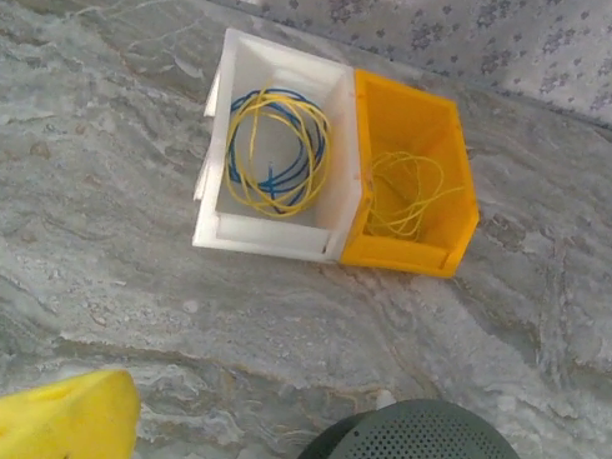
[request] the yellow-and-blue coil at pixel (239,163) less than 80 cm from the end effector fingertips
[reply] yes
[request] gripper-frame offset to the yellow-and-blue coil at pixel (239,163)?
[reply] 12.0 cm left, 7.6 cm down and 32.8 cm forward
